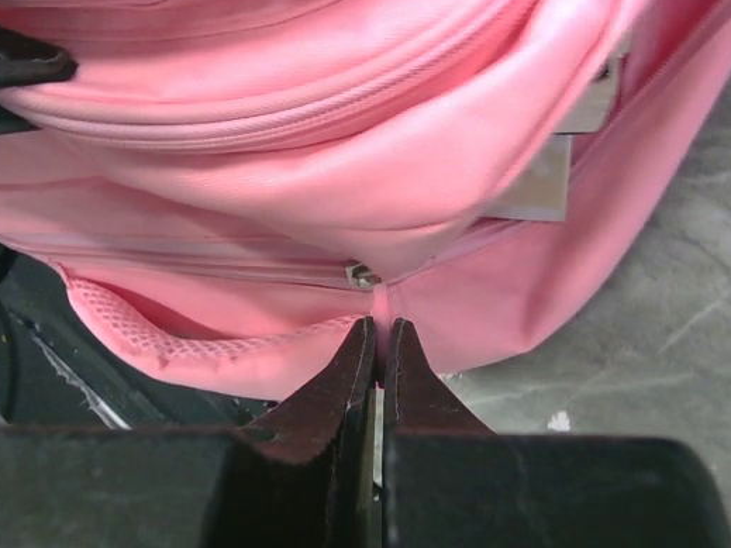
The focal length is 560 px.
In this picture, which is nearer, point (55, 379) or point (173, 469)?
point (173, 469)

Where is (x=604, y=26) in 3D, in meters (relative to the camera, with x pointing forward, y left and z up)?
(0.104, -0.047, 0.049)

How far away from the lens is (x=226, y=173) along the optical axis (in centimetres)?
13.2

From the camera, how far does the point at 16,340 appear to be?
35.8 cm

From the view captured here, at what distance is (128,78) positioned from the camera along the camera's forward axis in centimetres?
13.3

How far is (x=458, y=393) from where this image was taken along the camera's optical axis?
9.71 inches

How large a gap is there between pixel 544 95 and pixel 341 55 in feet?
0.140

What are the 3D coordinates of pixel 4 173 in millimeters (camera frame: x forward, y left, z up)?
(168, 105, 29)

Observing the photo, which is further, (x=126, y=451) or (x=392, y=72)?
(x=392, y=72)

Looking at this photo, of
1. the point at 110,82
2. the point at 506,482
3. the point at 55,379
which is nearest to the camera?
the point at 506,482

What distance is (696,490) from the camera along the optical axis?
0.100ft

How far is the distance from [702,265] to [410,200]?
0.149 m

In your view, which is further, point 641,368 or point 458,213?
point 641,368

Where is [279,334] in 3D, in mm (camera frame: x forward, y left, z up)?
(181, 27, -19)

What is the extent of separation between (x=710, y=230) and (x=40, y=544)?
0.776 ft

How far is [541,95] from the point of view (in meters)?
0.110

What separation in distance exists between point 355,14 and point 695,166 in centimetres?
16.6

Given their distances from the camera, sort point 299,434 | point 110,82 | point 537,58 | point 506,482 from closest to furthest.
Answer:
point 506,482
point 299,434
point 537,58
point 110,82

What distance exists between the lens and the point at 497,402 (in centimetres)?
23.9

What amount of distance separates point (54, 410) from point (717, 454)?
0.348 m

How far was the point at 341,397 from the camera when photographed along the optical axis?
91 millimetres

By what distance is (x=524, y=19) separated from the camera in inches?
4.25
